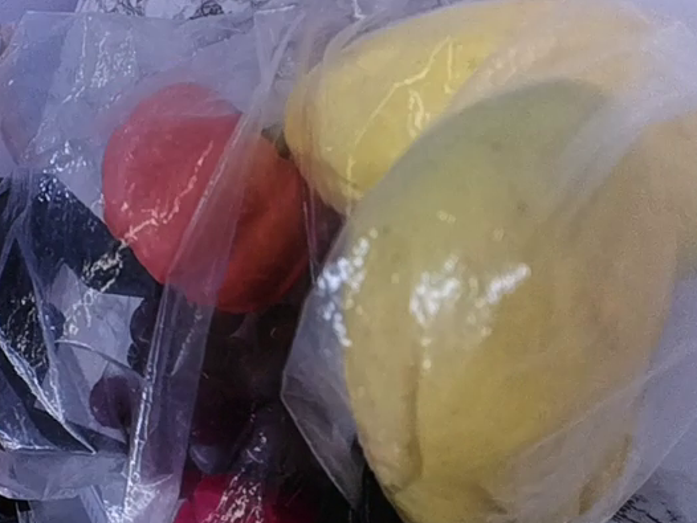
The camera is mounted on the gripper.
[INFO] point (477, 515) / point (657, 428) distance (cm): 5.8
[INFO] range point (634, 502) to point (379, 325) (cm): 9.4
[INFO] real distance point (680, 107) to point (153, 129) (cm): 13.5
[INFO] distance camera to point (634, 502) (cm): 9.3
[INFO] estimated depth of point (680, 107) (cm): 8.2
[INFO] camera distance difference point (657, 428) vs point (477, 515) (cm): 2.1
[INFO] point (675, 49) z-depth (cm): 8.6
